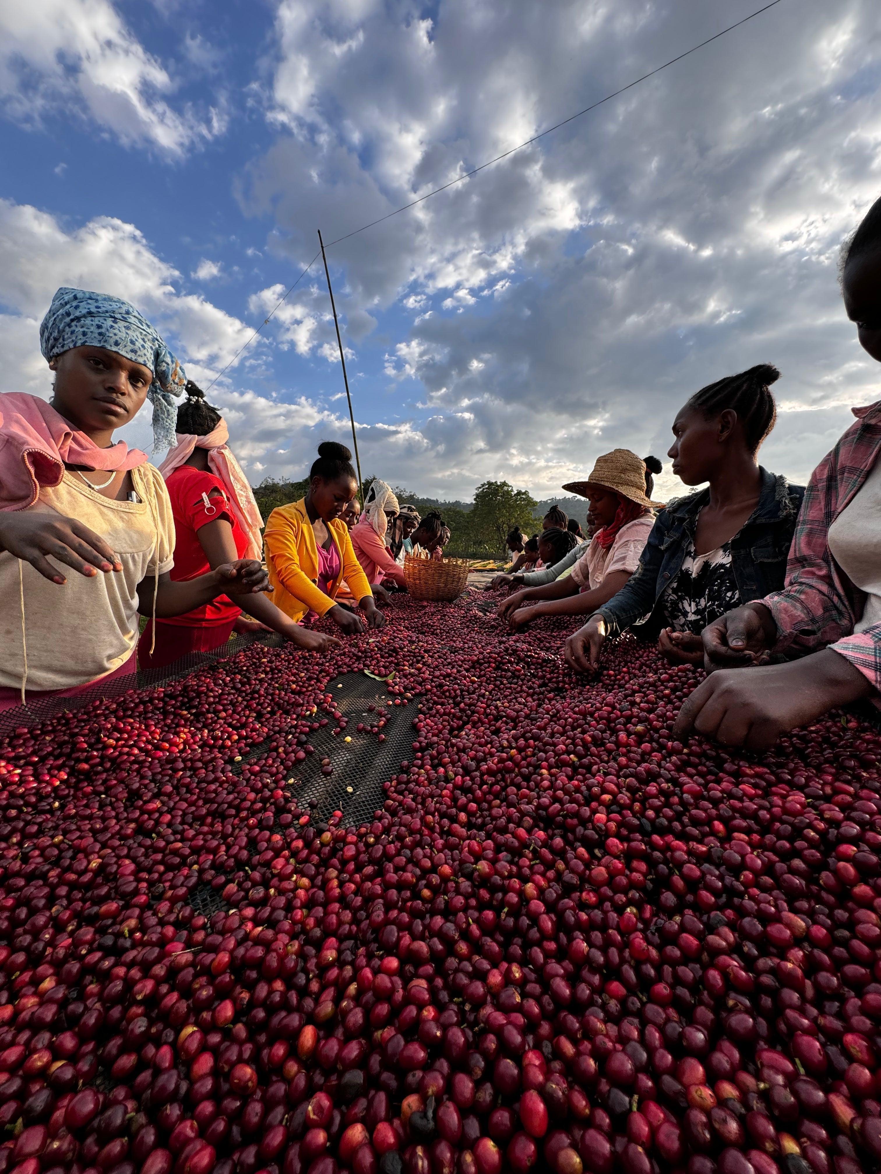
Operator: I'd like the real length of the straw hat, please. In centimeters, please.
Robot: 34
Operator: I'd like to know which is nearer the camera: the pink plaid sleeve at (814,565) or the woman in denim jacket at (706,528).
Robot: pink plaid sleeve
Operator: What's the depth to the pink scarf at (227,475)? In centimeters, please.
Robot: 164
